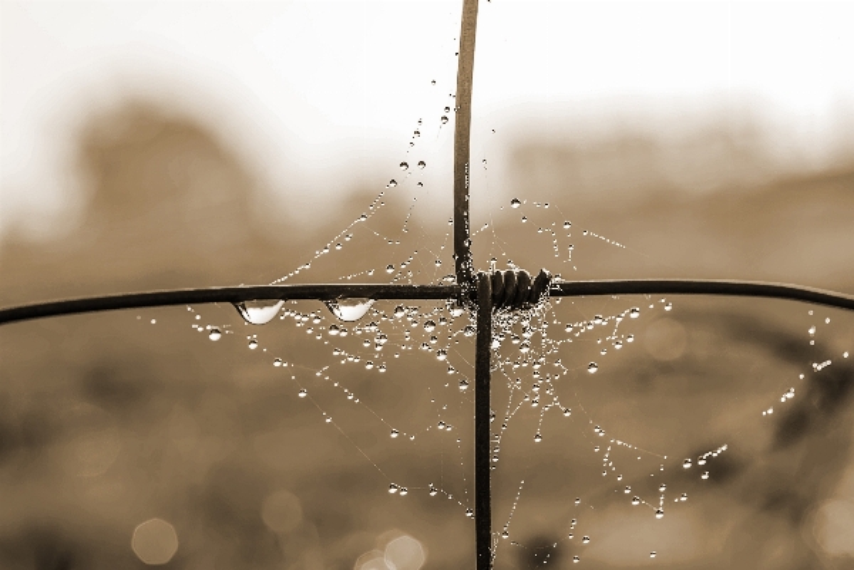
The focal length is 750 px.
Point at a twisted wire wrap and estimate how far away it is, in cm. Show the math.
Location: (518, 288)
Opposite edges: (493, 292), (550, 284)
Apparent span = √((550 - 493)² + (292 - 284)²) = 58 px
Actual span ≈ 1.0 cm
Depth = focal length × actual span / apparent span = 750 × 1.0 / 58 = 12.9 cm
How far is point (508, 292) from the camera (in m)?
0.130
